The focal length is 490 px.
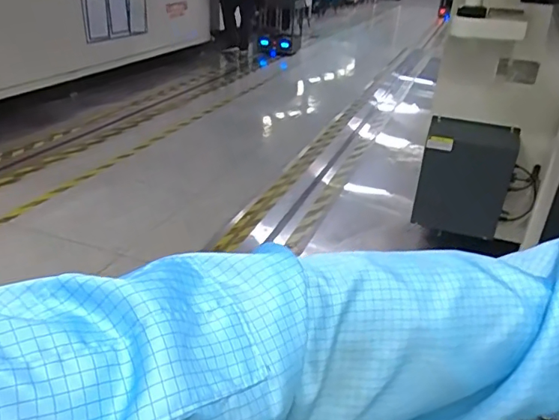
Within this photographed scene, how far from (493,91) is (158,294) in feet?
5.85

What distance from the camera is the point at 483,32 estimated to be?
4.590 ft

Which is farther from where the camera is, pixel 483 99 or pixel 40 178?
pixel 40 178

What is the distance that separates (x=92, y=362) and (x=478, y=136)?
5.686 feet

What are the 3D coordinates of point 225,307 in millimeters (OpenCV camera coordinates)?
(-25, 45, 223)

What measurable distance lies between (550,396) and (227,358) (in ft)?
0.63

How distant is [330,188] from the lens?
8.471ft

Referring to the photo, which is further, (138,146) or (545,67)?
(138,146)

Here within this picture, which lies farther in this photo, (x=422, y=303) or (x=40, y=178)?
(x=40, y=178)

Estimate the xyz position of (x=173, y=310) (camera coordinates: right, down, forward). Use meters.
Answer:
(-0.042, 0.040, 0.193)

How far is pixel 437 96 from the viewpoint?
179.6cm

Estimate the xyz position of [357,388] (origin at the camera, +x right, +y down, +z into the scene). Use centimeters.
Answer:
(4.1, 9.5, 26.2)

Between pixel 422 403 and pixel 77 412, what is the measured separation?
20.2 centimetres

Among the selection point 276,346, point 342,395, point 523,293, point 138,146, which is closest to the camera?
point 276,346

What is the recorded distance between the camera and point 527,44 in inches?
62.71

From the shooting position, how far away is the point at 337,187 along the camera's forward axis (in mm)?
2574

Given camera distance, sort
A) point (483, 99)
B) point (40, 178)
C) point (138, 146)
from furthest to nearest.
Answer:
1. point (138, 146)
2. point (40, 178)
3. point (483, 99)

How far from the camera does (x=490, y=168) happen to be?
5.538 feet

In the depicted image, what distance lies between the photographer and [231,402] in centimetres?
19.6

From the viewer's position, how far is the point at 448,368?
27.6 cm

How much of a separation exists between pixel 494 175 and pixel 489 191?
64 millimetres

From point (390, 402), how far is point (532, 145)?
171.1cm

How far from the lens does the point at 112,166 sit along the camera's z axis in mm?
2627
